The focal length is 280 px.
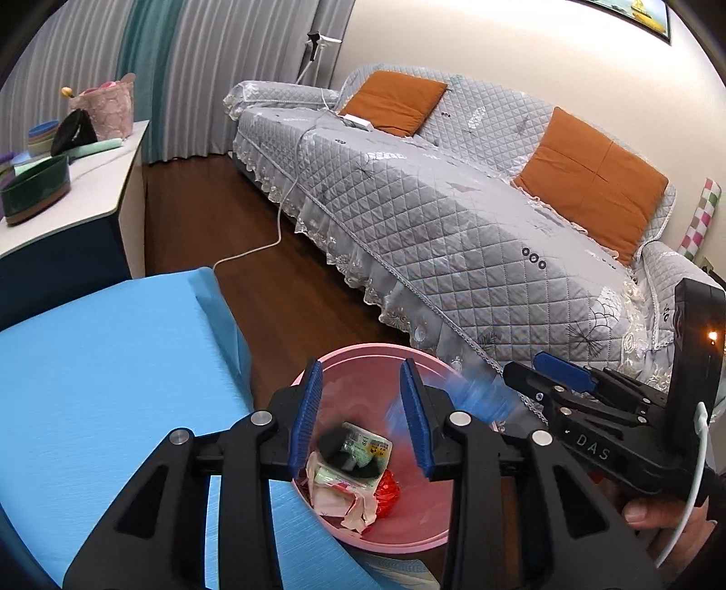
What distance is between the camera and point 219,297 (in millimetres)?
401

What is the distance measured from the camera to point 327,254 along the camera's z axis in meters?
0.814

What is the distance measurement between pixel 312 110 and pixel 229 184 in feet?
2.163

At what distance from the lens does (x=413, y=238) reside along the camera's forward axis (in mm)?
571

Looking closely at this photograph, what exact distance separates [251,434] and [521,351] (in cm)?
48.6

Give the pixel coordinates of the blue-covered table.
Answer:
(100, 363)

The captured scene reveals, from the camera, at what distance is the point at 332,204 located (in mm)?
746

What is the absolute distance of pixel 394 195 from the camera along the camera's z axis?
57.6cm

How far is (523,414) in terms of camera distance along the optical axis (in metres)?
0.441

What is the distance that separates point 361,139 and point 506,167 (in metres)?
0.596

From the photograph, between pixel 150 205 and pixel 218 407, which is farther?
pixel 150 205

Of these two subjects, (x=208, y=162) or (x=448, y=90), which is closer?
(x=448, y=90)

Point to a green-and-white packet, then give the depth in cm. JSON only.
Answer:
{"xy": [370, 447], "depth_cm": 38.9}

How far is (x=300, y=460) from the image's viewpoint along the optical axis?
0.073 meters

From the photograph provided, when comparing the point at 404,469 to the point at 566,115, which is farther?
the point at 566,115

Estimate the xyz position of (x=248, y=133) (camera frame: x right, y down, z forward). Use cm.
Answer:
(-57.4, -81.1, 113.5)

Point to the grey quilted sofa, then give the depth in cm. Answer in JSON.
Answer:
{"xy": [453, 218], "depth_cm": 48.7}

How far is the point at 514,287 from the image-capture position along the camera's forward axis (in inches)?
16.71

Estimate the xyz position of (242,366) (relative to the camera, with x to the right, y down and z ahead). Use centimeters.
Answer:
(-18.9, 11.0, 39.7)

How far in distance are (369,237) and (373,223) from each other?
0.040 m
